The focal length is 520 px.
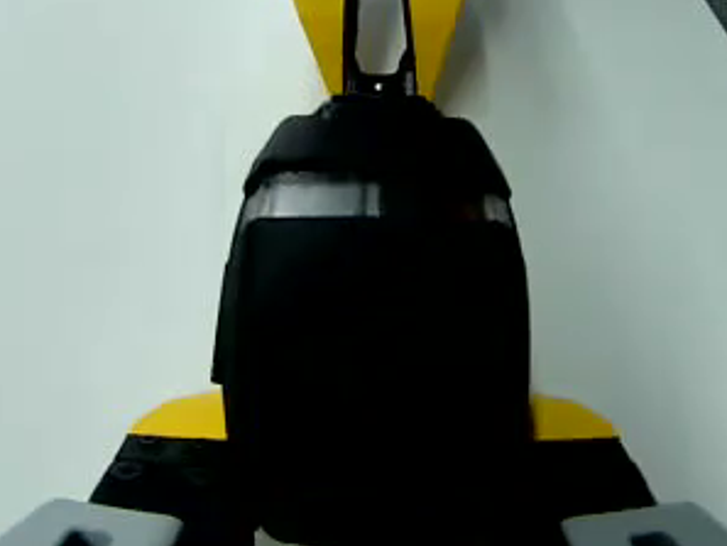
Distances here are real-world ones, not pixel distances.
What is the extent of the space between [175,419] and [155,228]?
0.084 m

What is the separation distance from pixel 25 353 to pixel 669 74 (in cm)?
28.9

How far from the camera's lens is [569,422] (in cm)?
9.5

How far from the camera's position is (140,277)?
0.508 ft

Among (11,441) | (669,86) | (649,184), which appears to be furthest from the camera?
(669,86)

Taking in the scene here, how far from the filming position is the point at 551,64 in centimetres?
20.1

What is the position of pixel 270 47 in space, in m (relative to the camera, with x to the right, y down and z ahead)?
(-0.041, -0.094, 0.202)

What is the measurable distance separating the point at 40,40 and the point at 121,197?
0.406 ft

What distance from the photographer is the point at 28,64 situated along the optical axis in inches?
7.80

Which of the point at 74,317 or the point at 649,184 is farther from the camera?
the point at 649,184

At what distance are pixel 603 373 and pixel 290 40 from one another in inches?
7.02

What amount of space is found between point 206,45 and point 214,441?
17.5cm

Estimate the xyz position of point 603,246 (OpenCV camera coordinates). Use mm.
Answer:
(81, -6, 163)

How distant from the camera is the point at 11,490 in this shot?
0.121 metres

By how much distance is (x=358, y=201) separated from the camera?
0.071 meters

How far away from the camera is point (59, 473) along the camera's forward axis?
0.414 feet

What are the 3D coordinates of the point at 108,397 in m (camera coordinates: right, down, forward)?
(-0.075, 0.040, 0.138)

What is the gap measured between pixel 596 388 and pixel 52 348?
166 millimetres

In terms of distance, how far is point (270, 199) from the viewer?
7.3 cm

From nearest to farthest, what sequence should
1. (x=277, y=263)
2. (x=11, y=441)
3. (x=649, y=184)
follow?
1. (x=277, y=263)
2. (x=11, y=441)
3. (x=649, y=184)

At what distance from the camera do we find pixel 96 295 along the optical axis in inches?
5.97

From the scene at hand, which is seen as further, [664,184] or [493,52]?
[493,52]

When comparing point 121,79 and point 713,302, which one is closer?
point 713,302
